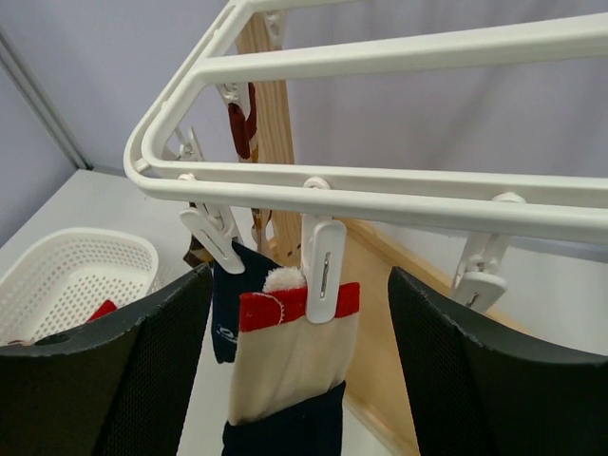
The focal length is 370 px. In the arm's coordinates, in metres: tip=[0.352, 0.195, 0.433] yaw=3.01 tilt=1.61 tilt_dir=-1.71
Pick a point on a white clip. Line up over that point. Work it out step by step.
White clip: at (322, 271)
Where the gripper would land: (299, 280)
Offset right in the image ≈ 0.010 m
Offset up in the image ≈ 0.002 m
Image right, in the arm's axes = (cos(yaw), sin(yaw)) = (cos(3.01), sin(3.01)) = (-0.991, 0.131)
Image up, in the arm's axes = (-sin(yaw), cos(yaw)) = (-0.131, -0.991)
Move = offset right × image right + offset up × image up = 0.010 × (-0.991, 0.131) + 0.002 × (-0.131, -0.991) = (-0.010, -0.001) m
Goal = tip + move = (0.352, 0.195) + (-0.010, -0.001) = (0.342, 0.194) m
Distance to move = √((-0.010)² + (-0.001)²) = 0.010 m
Lined up to begin with (within 0.02 m)? 0.010 < 0.02, so yes
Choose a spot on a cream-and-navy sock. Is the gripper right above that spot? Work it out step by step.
Cream-and-navy sock: at (286, 365)
Where the gripper would land: (299, 280)
Offset right in the image ≈ -0.008 m
Offset up in the image ≈ -0.023 m
Image right, in the arm's axes = (cos(yaw), sin(yaw)) = (cos(3.01), sin(3.01)) = (-0.991, 0.131)
Image up, in the arm's axes = (-sin(yaw), cos(yaw)) = (-0.131, -0.991)
Move = offset right × image right + offset up × image up = -0.008 × (-0.991, 0.131) + (-0.023) × (-0.131, -0.991) = (0.011, 0.022) m
Goal = tip + move = (0.352, 0.195) + (0.011, 0.022) = (0.363, 0.217) m
Distance to move = √(0.011² + 0.022²) = 0.025 m
Lined up (within 0.02 m)? 0.025 ≥ 0.02, so no
